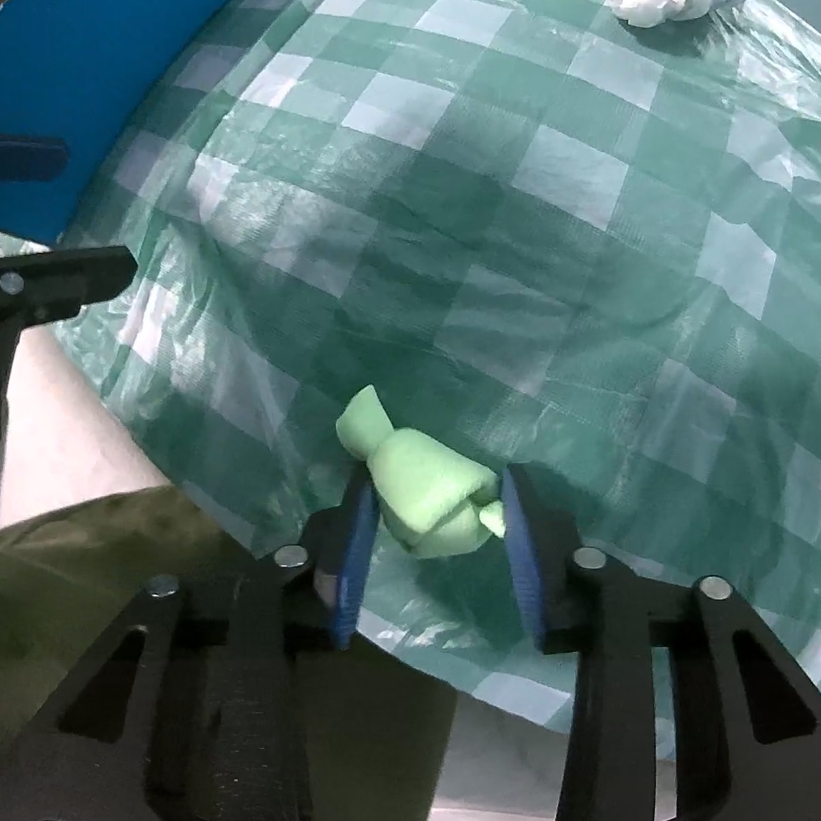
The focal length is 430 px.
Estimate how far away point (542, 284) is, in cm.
13.0
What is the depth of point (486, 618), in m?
0.125
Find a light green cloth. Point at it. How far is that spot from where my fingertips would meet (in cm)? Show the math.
Where the fingertips would meet: pixel (441, 487), depth ≈ 12.9 cm
Light green cloth: pixel (441, 507), depth ≈ 10.2 cm
Forward = object depth - fingertip depth = 10.2 - 12.9 = -2.7 cm
Right of the fingertips ≈ 0.0 cm
Down from the fingertips ≈ -0.2 cm
Distance = √(forward² + right² + down²) = √((-2.7)² + 0.0² + (-0.2)²) = 2.7 cm
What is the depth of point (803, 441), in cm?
11.4
